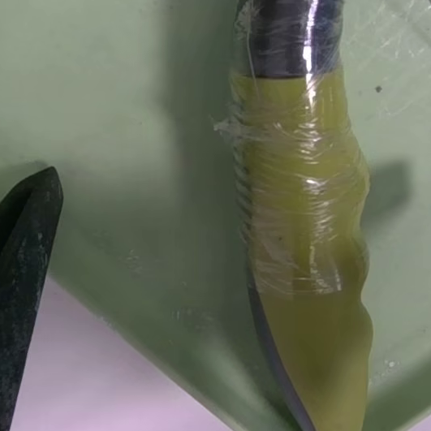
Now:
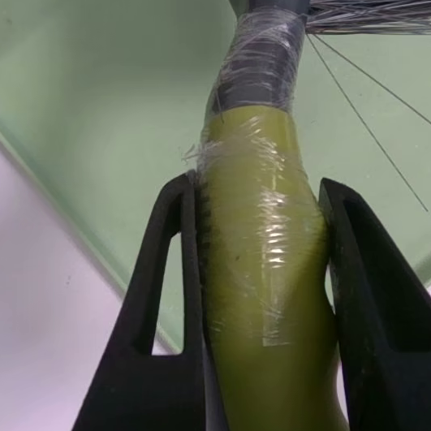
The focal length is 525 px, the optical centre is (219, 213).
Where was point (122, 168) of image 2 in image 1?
[55, 41]
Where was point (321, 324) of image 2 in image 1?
on the gripper
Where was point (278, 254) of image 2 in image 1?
moved
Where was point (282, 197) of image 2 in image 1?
moved
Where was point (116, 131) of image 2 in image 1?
out of view
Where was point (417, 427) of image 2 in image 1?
on the gripper
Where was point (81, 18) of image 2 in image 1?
out of view
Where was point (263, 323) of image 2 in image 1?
moved
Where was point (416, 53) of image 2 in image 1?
out of view
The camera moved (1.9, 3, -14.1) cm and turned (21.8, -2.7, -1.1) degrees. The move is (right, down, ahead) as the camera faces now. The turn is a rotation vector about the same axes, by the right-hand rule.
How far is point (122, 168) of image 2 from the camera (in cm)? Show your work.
Same point in image 1: (55, 41)
Lens distortion: small
Without the rotation = (55, 41) rotated by (-21.8, 2.7, 1.1) degrees = (90, 245)
Disparity in y = 245 - 168 = 77 px
Pixels from centre = 245 - 213 = 32 px
Depth = (focal length · move down - pixels from centre · move ahead) / disparity = (525 · 3 - 32 · (-14.1)) / 77 = (1575 - (-451.2)) / 77 = 2026.2 / 77 = 26.3 cm
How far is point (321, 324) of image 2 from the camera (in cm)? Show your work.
Same point in image 1: it moves with the camera, so can't triangulate
Estimated depth ≈ 10.6 cm
